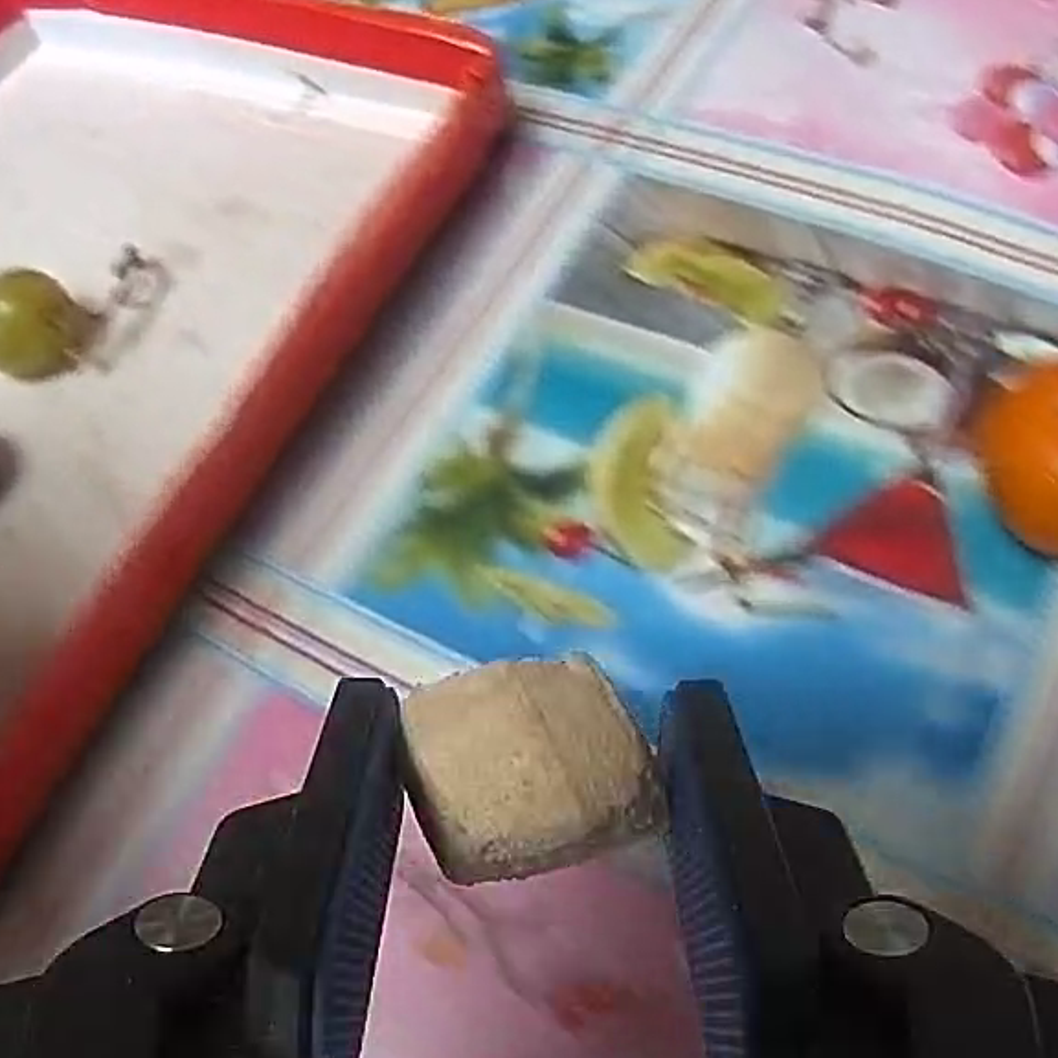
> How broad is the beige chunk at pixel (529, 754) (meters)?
0.023
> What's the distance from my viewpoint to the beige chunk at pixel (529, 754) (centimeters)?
10.3
